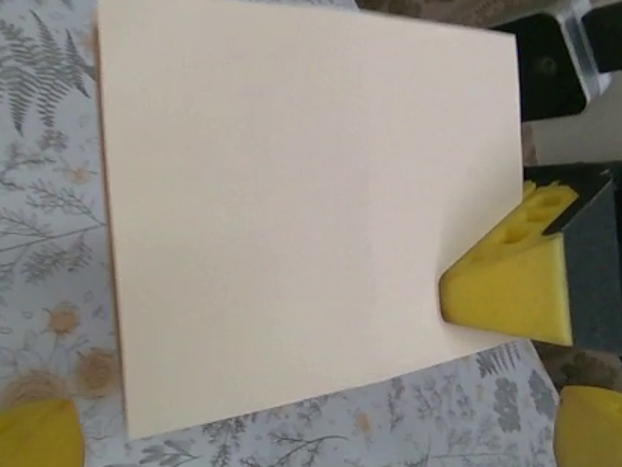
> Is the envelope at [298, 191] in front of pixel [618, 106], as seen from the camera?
Yep.
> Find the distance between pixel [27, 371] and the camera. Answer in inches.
It's about 12.9 in away.
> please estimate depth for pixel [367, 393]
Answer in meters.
It's roughly 0.514 m from the lens.
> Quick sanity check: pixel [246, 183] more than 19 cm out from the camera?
Nope.
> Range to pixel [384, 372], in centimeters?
That's 16.7 cm.
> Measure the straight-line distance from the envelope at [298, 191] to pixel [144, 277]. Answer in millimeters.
It comes to 43 mm.
